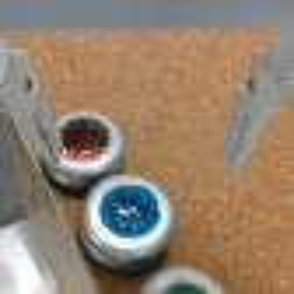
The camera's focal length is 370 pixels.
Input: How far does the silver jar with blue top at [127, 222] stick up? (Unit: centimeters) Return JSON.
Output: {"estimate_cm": 4.3}
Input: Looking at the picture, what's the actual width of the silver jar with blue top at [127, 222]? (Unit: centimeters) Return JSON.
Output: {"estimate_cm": 6.4}
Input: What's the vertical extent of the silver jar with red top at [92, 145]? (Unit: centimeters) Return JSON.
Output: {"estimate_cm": 3.9}
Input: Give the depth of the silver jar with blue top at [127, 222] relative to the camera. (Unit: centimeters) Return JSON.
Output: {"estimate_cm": 25.8}
